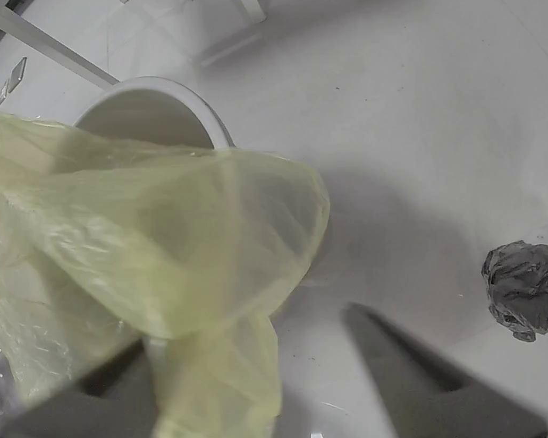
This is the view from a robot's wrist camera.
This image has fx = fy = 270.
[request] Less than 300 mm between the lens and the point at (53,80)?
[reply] No.
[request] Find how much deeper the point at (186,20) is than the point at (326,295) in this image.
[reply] Approximately 112 mm.
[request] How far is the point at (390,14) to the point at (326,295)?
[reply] Approximately 447 mm.
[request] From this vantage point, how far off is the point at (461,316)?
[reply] Approximately 313 mm.
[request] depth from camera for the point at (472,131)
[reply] Approximately 315 mm.
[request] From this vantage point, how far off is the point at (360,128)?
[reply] Approximately 364 mm.
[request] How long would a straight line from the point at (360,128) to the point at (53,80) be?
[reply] Approximately 915 mm.
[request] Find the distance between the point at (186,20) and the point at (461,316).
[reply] Approximately 724 mm.
